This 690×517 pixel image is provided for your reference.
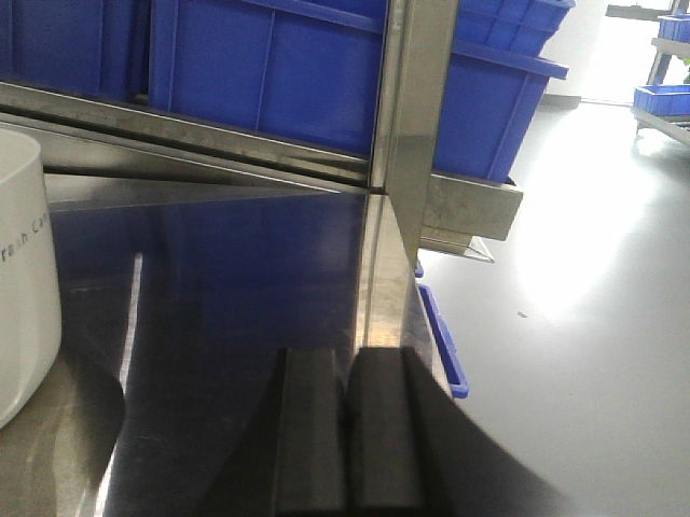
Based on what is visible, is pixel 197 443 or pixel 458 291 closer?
pixel 197 443

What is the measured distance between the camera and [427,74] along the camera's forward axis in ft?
1.79

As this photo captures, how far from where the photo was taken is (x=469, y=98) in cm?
64.4

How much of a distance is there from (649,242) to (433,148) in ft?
6.31

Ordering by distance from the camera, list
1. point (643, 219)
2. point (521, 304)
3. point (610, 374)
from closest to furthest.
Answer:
1. point (610, 374)
2. point (521, 304)
3. point (643, 219)

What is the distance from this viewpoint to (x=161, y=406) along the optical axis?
27.1 cm

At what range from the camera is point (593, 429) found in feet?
3.99

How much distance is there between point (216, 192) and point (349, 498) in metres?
0.53

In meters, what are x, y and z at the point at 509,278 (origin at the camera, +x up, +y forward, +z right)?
(-0.126, 1.873, 0.574)

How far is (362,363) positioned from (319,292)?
0.28 metres

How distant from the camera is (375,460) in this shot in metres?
0.08

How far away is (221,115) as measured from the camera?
60.2cm

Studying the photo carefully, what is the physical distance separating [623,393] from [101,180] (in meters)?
1.29

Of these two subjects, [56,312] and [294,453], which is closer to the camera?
[294,453]

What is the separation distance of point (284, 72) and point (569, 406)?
3.566 feet

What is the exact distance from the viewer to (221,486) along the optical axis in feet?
0.24

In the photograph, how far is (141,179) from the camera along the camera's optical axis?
1.923 ft

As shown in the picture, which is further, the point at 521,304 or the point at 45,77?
the point at 521,304

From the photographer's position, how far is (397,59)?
54.9 centimetres

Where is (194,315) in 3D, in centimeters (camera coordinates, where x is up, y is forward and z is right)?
(-4.7, 34.7, -9.8)

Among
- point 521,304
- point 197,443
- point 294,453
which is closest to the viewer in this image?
point 294,453

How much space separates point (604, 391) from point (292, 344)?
4.104 feet

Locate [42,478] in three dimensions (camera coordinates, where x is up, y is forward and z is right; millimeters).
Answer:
(-99, 225, -127)
